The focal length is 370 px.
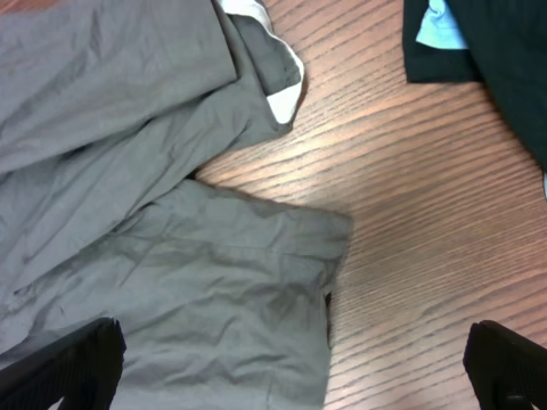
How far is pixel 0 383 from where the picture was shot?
6.3cm

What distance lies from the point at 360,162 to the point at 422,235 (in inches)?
2.96

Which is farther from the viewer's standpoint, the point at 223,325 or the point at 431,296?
the point at 223,325

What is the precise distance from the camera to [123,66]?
29.8cm

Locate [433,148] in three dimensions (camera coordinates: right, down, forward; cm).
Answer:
(12.2, -4.3, 27.4)

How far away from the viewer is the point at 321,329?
1.015ft

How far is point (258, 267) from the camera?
311 mm

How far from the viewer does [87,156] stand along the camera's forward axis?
317 millimetres

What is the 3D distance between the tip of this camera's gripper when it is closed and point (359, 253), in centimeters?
21.1

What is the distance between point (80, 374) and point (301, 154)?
0.236m

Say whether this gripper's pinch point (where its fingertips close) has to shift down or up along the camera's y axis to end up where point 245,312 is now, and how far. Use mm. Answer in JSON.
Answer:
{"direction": "down", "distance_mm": 57}

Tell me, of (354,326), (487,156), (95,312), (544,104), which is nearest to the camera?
(544,104)

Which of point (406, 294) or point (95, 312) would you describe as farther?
point (95, 312)

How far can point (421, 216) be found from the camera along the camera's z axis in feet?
0.927

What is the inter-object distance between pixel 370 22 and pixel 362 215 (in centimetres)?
14.7

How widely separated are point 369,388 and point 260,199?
18.5 centimetres

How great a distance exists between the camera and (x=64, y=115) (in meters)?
0.312

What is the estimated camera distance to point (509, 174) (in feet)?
0.873

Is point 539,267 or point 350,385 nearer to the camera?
point 539,267

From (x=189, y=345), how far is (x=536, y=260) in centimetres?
29.1

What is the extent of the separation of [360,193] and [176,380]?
0.232 metres

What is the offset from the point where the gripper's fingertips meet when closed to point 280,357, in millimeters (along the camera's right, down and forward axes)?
(2, 96, 223)

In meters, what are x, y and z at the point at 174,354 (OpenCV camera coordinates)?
(-0.086, 0.132, 0.331)

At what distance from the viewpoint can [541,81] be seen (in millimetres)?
233

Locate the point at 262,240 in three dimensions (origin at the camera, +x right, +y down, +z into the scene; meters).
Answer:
(-0.008, 0.030, 0.308)

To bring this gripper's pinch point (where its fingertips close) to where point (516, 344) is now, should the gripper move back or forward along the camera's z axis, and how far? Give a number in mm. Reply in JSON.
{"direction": "back", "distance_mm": 22}

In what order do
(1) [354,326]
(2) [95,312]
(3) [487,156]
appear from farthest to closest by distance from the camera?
(2) [95,312] > (1) [354,326] > (3) [487,156]
